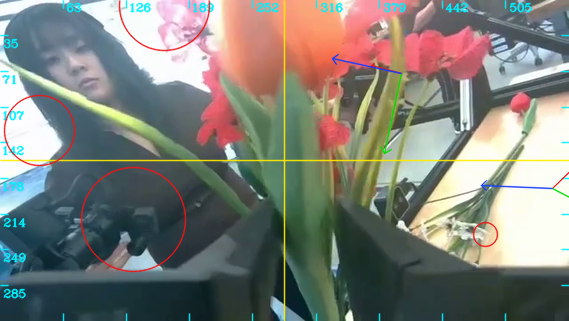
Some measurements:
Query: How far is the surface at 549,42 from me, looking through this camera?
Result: 55.3 centimetres.
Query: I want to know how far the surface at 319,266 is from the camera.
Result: 10.1 centimetres.
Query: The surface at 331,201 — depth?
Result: 10.2 centimetres.
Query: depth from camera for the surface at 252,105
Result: 9.2 centimetres.
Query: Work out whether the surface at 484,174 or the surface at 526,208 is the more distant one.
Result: The surface at 484,174.
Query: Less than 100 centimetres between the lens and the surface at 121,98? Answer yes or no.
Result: Yes.
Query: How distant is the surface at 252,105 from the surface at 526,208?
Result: 43.2 centimetres.
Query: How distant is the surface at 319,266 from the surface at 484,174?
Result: 49.7 centimetres.
